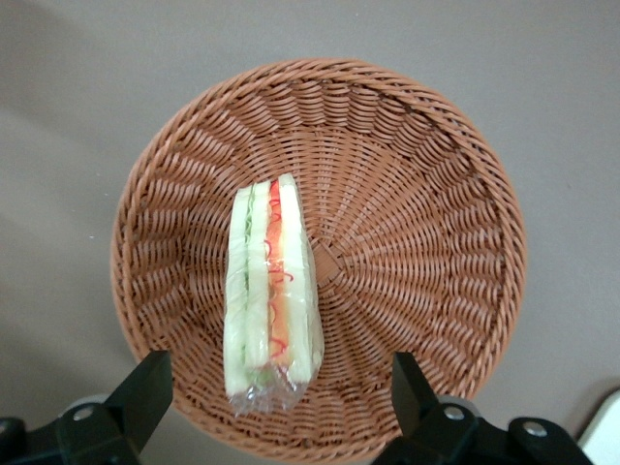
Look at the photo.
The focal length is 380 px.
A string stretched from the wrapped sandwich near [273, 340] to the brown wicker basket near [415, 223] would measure 15.5cm.
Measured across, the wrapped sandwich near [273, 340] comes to 5.3cm.
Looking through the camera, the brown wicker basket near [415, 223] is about 29.9cm away.
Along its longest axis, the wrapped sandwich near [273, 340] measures 14.8cm.
